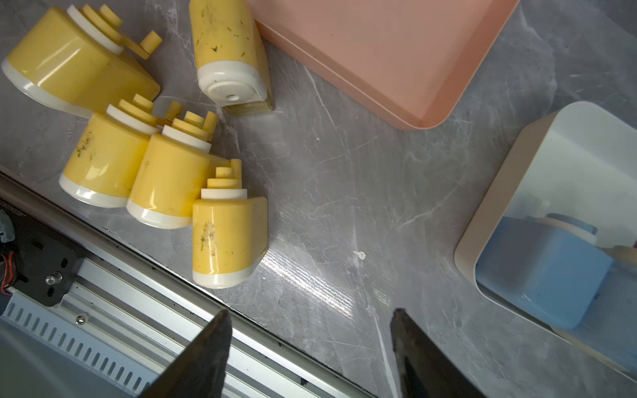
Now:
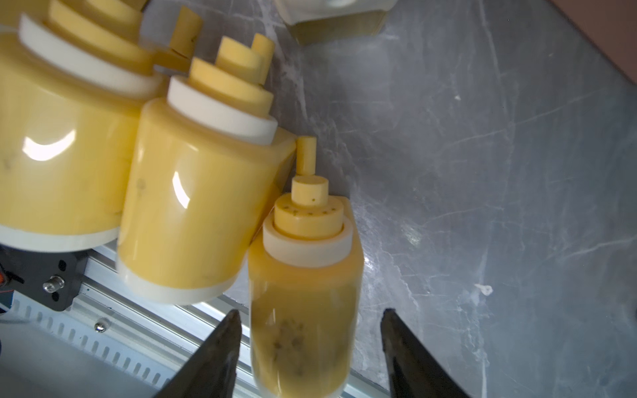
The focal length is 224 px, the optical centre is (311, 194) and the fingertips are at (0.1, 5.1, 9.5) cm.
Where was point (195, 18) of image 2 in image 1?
[179, 105]
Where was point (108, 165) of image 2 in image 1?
[130, 161]
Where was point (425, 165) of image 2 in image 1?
[308, 175]
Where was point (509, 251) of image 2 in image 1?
[367, 226]
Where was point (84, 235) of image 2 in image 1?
[112, 196]
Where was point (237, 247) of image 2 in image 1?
[189, 202]
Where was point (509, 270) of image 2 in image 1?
[371, 239]
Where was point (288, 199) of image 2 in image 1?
[215, 176]
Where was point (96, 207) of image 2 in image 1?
[121, 182]
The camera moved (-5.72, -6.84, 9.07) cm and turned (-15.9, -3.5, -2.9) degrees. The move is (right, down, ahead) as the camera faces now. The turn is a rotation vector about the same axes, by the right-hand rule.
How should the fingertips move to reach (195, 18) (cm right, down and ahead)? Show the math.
Same point in image 1: (179, 105)
Lens distortion: small
With the camera's turn undone = (179, 105) rotated by (15.9, 3.5, 2.9) degrees = (183, 19)
Disparity in x = 183 − 195 = -12 px
Pixels from centre = 183 − 311 = -128 px
Depth = (focal length × move right − pixels from centre × move ahead) ÷ disparity = (224 × (-5.72) − (-128) × 9.07) ÷ (-12) = (-1281.28 − (-1160.96)) ÷ (-12) = -120.32 ÷ (-12) = 10.0 cm
Right of the camera ≈ -5.2 cm
Down from the camera ≈ -7.4 cm
From the fingertips = (right, down, depth) − fingertips = (-5.2, -7.4, 10.0) − (0.1, 5.1, 9.5) = (-5.3, -12.5, 0.5) cm
Between the fingers? no
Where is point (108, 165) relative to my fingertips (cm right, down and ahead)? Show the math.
Same point in image 1: (130, 161)
Lens distortion: small
With the camera's turn undone = (130, 161) rotated by (15.9, 3.5, 2.9) degrees = (141, 87)
Disparity in y = 87 − 165 = -78 px
Pixels from centre = 87 − 194 = -107 px
Depth = (focal length × move down − pixels from centre × move ahead) ÷ disparity = (224 × (-6.84) − (-107) × 9.07) ÷ (-78) = (-1532.16 − (-970.49)) ÷ (-78) = -561.67 ÷ (-78) = 7.2 cm
Right of the camera = (x − centre x) × depth ÷ focal length = (108 − 311) × 7.2 ÷ 224 = -6.5 cm
Down from the camera = (y − centre y) × depth ÷ focal length = (165 − 194) × 7.2 ÷ 224 = -0.9 cm
From the fingertips = (right, down, depth) − fingertips = (-6.5, -0.9, 7.2) − (0.1, 5.1, 9.5) = (-6.6, -6.0, -2.3) cm
Between the fingers? no
